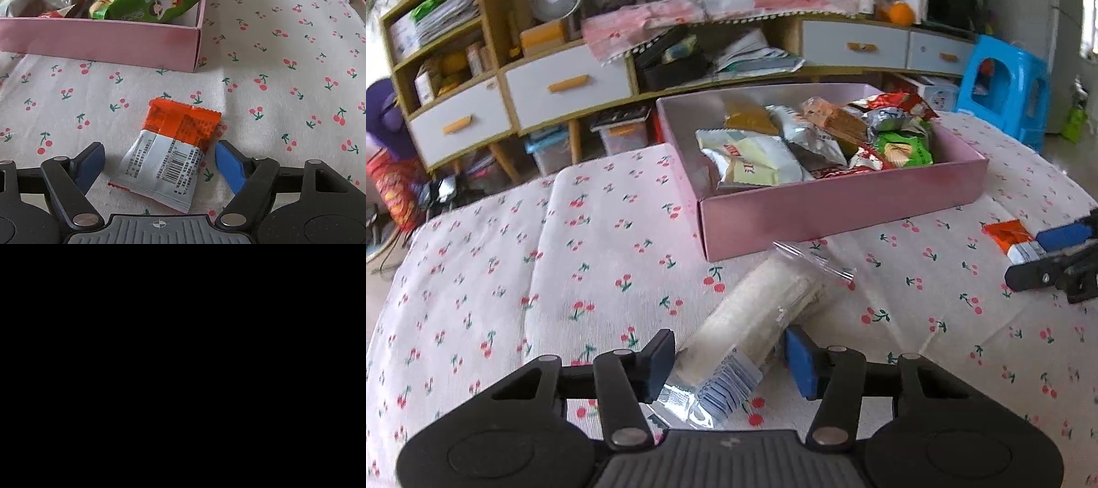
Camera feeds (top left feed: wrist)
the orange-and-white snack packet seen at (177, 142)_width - 4.3 cm
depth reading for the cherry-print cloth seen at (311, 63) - 20.8 cm
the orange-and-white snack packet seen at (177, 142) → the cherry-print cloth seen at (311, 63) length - 15.4 cm
